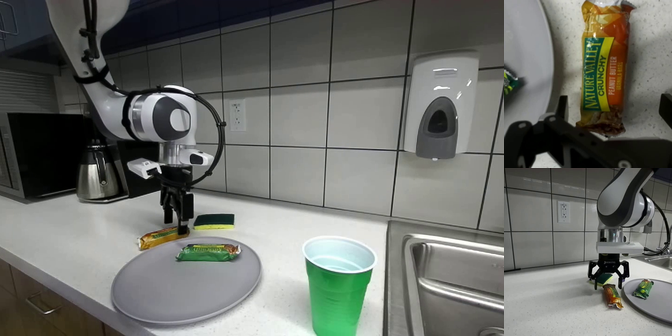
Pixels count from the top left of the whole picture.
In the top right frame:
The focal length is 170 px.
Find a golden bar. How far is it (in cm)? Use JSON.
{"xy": [605, 70], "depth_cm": 14.9}
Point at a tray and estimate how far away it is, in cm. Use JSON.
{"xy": [529, 42], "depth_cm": 16.2}
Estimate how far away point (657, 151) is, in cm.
8.5
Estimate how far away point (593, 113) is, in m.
0.158
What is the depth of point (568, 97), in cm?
18.1
